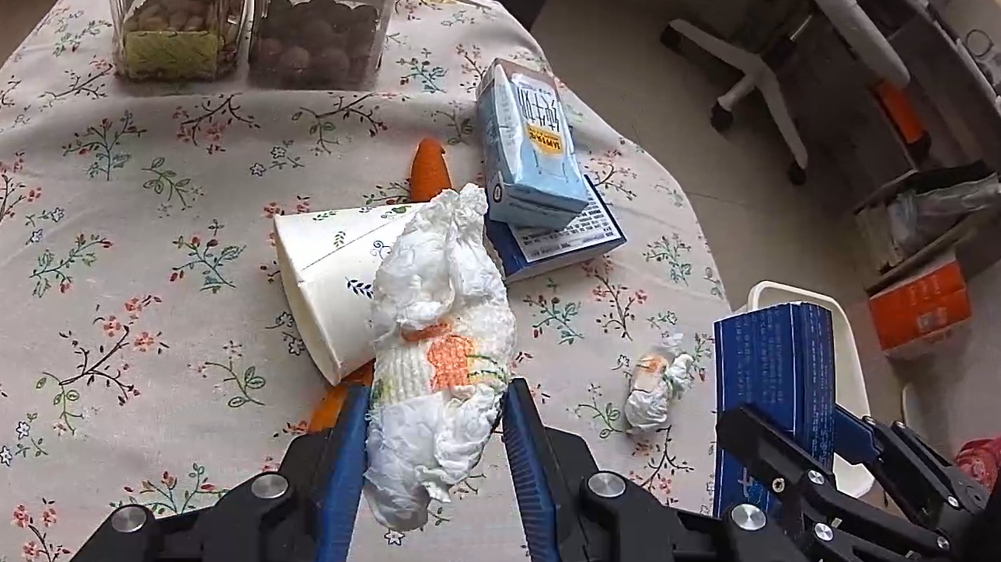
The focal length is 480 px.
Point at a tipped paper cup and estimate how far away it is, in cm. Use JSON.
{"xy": [332, 276], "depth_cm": 19.5}
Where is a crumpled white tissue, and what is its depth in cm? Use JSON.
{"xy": [439, 354], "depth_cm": 11.4}
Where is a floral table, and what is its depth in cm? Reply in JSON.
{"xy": [58, 247], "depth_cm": 20.4}
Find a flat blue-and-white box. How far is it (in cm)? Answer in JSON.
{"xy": [565, 238], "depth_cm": 28.6}
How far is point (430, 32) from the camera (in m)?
0.354
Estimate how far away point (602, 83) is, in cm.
90.4
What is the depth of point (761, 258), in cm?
82.8
